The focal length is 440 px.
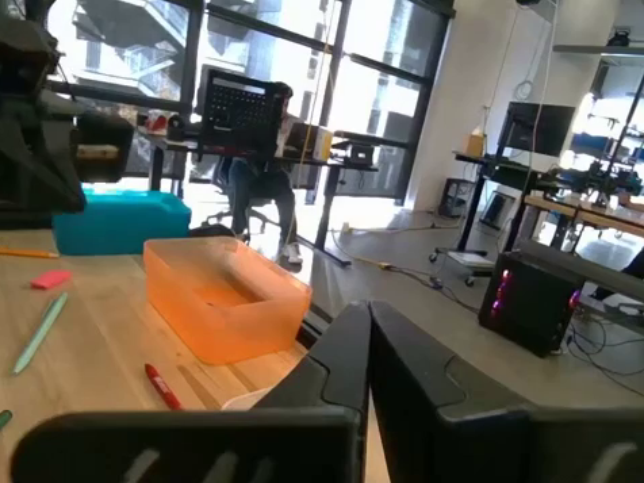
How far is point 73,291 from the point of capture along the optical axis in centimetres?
51.2

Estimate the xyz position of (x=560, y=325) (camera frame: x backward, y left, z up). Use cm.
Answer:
(-250.3, -138.8, -48.7)

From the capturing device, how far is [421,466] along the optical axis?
2.52 inches

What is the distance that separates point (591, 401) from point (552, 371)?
0.829ft

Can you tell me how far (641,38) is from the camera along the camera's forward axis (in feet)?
14.922

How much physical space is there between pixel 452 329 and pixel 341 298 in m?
0.715

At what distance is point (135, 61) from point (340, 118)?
78.85 inches

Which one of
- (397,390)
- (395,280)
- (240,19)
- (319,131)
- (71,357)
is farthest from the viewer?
(240,19)

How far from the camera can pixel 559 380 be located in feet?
7.545

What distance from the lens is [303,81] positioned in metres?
4.160

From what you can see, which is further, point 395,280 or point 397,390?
point 395,280

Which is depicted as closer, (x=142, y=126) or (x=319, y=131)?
(x=142, y=126)

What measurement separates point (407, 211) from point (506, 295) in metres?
2.943

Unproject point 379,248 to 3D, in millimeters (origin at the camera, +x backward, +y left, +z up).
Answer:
(-4050, -535, -62)

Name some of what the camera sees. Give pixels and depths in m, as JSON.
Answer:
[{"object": "computer tower", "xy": [536, 303], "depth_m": 2.570}]

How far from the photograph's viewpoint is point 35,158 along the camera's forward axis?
316 millimetres

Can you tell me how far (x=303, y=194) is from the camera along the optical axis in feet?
14.301

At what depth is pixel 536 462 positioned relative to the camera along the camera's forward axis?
3.5cm
